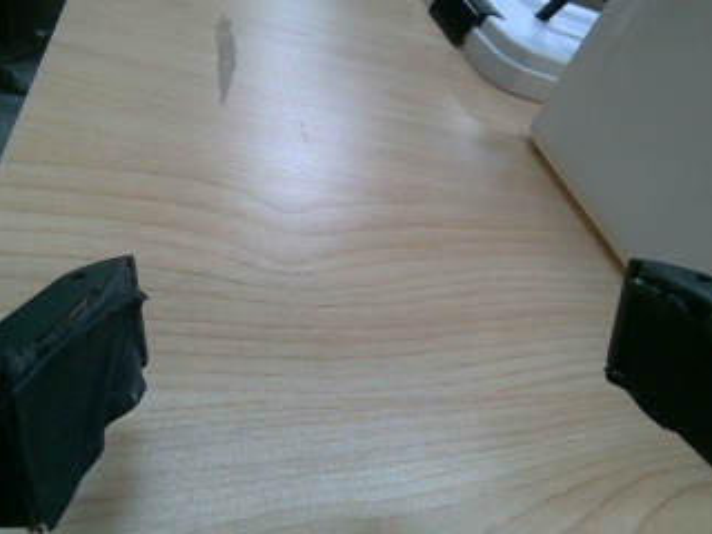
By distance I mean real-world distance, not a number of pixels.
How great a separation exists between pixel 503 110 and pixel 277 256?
0.750 feet

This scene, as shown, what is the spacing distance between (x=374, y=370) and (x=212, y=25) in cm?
22.0

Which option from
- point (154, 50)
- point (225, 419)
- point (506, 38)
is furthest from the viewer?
point (506, 38)

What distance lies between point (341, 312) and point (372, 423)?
3.9 centimetres

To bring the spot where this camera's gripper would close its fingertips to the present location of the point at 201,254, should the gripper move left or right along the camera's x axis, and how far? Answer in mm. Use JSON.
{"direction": "left", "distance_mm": 53}

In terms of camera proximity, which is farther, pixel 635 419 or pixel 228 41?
pixel 228 41

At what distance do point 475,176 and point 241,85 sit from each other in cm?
12.7

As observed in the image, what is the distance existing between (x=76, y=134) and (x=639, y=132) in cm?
24.2

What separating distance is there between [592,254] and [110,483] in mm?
227

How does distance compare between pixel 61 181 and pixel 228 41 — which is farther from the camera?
pixel 228 41

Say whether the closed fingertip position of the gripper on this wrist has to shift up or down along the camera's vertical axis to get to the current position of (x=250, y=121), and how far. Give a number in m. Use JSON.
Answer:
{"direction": "up", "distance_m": 0.074}

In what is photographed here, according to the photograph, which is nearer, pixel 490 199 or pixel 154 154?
pixel 154 154

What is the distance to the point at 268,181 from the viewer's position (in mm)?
192

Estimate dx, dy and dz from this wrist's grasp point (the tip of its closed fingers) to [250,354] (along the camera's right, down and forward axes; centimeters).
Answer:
(-3.3, 1.8, 2.4)

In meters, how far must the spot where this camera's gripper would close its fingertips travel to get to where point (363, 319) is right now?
0.050

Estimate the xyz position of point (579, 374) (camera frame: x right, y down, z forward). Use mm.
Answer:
(82, 40, 184)

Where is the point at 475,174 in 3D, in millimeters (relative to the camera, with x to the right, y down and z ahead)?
(61, -48, 255)

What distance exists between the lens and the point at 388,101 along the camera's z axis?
27.8 centimetres

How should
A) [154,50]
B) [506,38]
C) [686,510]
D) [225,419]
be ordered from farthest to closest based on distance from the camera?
[506,38] → [154,50] → [686,510] → [225,419]

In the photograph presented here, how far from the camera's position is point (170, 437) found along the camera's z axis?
0.373ft

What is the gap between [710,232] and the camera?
0.659ft

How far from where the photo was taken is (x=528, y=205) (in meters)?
0.253

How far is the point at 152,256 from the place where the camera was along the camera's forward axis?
14.8 centimetres

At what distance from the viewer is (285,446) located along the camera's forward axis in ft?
0.405

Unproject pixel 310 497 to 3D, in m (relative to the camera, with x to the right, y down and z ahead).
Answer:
(-0.011, 0.056, 0.117)

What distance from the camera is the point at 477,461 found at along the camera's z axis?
14.2cm

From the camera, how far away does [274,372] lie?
0.447ft
